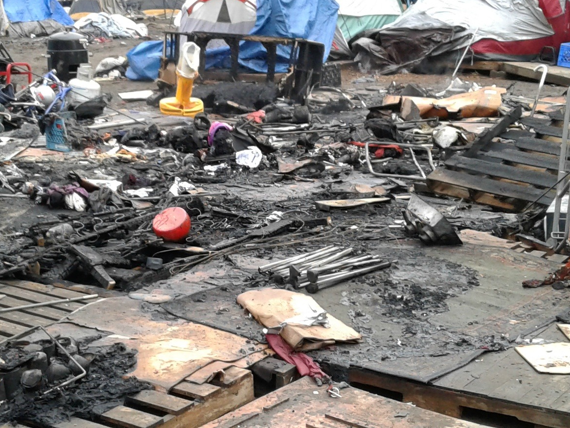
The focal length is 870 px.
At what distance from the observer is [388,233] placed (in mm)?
7106

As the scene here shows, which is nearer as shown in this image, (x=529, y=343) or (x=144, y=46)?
(x=529, y=343)

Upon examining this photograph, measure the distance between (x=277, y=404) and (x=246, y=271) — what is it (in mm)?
2079

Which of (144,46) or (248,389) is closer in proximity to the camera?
(248,389)

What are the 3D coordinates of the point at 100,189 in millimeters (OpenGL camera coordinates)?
(-1799, 235, -8383)

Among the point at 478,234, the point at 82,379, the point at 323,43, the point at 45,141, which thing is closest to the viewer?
the point at 82,379

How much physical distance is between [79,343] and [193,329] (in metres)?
0.69

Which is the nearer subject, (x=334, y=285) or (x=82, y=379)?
(x=82, y=379)

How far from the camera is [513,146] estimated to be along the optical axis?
912cm

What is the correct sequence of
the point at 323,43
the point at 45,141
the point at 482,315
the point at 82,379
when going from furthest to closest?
the point at 323,43 → the point at 45,141 → the point at 482,315 → the point at 82,379

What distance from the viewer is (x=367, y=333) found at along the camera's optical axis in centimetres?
516

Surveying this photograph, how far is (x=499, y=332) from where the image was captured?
5171mm

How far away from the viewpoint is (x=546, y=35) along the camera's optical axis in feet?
57.7

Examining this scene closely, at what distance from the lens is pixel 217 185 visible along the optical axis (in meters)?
9.10

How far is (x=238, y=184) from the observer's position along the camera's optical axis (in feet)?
30.1

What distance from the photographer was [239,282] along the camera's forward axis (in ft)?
19.7

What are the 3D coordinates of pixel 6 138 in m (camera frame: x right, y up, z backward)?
(-3.53, 0.96, -10.85)

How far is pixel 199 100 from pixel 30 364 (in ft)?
30.6

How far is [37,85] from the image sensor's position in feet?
41.9

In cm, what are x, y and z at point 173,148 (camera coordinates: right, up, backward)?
(-140, 82, -1084)

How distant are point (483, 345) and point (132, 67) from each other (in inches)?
498

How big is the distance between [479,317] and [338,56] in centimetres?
1431

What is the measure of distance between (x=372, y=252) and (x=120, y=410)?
9.55 feet
